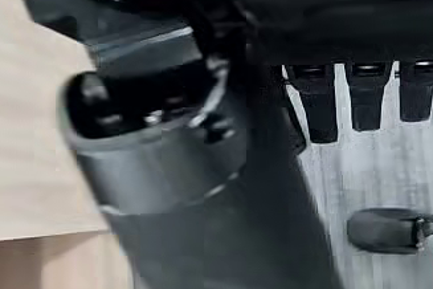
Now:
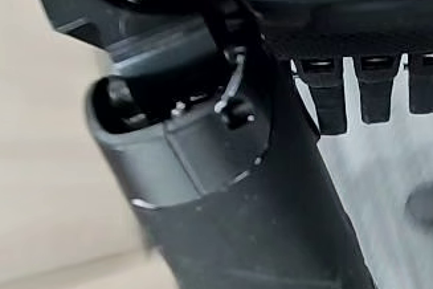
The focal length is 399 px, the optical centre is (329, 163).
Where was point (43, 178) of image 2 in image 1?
[29, 142]
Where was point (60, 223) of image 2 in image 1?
[38, 190]
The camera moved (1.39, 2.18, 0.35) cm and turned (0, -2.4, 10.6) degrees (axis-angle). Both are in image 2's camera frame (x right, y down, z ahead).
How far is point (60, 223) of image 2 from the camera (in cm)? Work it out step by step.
Match in image 1: (38, 190)
Lens distortion: small
With the camera's turn undone = (38, 190) rotated by (0, 2.4, -10.6) degrees = (72, 239)
Disparity in y = 239 - 223 = 16 px
Pixels from centre = 239 - 163 = 76 px
Depth = (focal length * move down - pixels from centre * move ahead) / disparity = (399 * 2.18 - 76 * 0.35) / 16 = (869.82 - 26.6) / 16 = 843.22 / 16 = 52.7 cm
